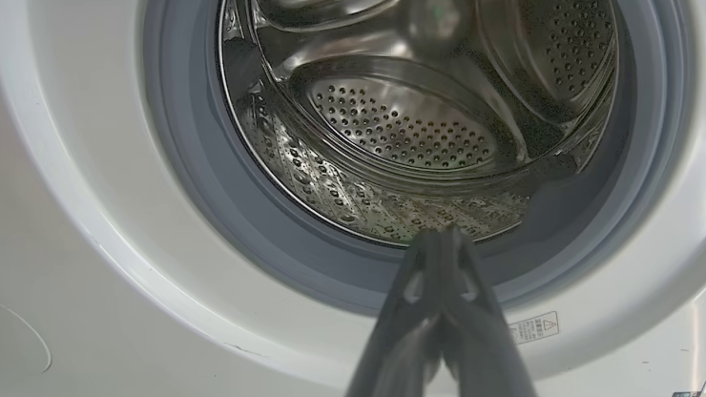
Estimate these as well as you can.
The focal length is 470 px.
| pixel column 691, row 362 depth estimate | 33 centimetres |
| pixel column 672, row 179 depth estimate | 28 centimetres |
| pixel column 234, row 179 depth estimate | 39 centimetres |
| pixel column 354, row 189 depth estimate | 71 centimetres |
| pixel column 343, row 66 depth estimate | 69 centimetres |
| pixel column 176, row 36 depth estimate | 31 centimetres |
